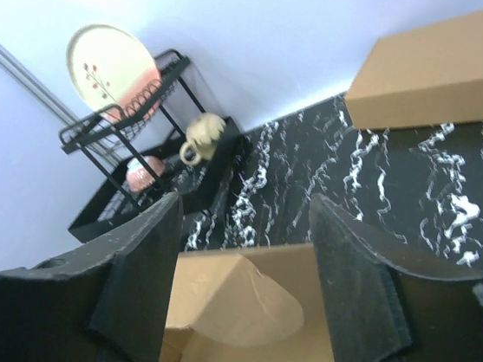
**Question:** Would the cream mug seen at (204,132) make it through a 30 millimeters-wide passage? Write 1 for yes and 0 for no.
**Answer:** 0

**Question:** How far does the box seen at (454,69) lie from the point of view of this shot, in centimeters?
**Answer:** About 45.3 centimeters.

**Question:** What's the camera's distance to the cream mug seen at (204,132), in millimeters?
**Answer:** About 769 millimeters.

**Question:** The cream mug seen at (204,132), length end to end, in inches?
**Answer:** About 5.1 inches.

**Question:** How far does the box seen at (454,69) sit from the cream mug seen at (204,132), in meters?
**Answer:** About 0.497 meters.

